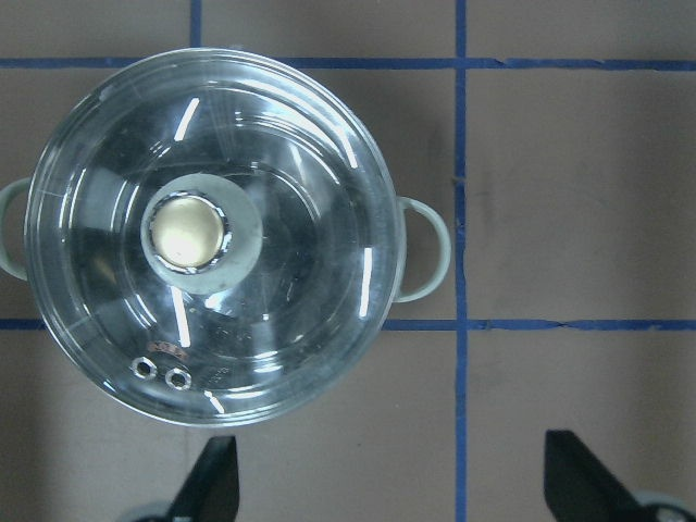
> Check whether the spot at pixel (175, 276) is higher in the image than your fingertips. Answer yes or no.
Yes.
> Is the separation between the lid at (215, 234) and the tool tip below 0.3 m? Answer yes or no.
Yes.
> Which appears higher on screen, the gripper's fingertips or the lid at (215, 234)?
The lid at (215, 234).
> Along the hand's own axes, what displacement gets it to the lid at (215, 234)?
Left: 0.084 m, then up: 0.059 m, then forward: 0.116 m.
